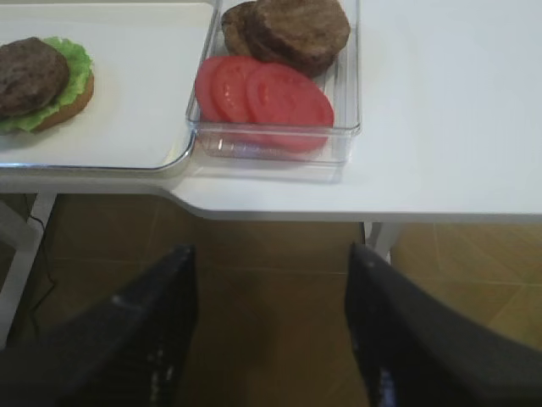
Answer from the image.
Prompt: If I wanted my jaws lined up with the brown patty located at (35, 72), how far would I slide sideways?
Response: left by 203 mm

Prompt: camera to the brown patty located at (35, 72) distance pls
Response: 359 mm

